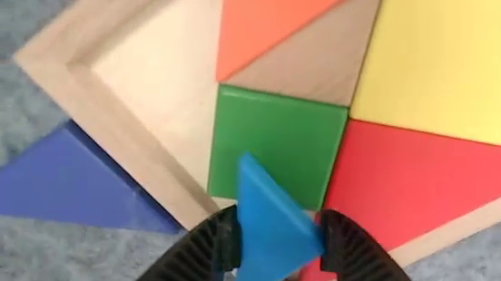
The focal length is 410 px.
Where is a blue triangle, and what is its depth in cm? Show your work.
Position in the image: (268, 247)
Edge pixels: (241, 229), (319, 231)
Size in pixels = sqrt((319 - 241)^2 + (231 - 229)^2) = 78 px
True size ≈ 2.1 cm
Depth = focal length * true size / size in pixels = 410 * 2.1 / 78 = 11.0 cm
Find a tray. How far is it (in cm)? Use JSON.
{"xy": [110, 124], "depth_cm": 12.1}
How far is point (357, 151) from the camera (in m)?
0.124
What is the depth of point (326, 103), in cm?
11.8
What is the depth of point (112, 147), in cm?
12.4
